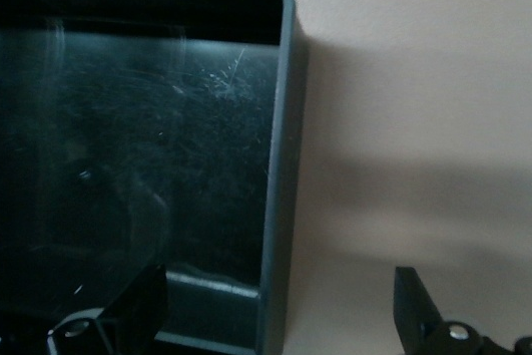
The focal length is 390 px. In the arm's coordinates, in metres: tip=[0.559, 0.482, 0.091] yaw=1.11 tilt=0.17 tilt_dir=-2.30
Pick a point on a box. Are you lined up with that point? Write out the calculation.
Box: at (145, 80)
Where the gripper would land: (315, 216)
Error right in the image ≈ -0.111 m
Error up in the image ≈ 0.090 m
Image right, in the arm's axes = (cos(yaw), sin(yaw)) = (cos(1.11), sin(1.11)) = (0.445, 0.896)
Image up, in the arm's axes = (-sin(yaw), cos(yaw)) = (-0.896, 0.445)
Move = error right × image right + error up × image up = -0.111 × (0.445, 0.896) + 0.090 × (-0.896, 0.445) = (-0.130, -0.059) m
Target = tip + move = (0.559, 0.482) + (-0.130, -0.059) = (0.429, 0.423) m
Distance to move = √((-0.130)² + (-0.059)²) = 0.143 m
Lined up (within 0.02 m)? 0.143 ≥ 0.02, so no
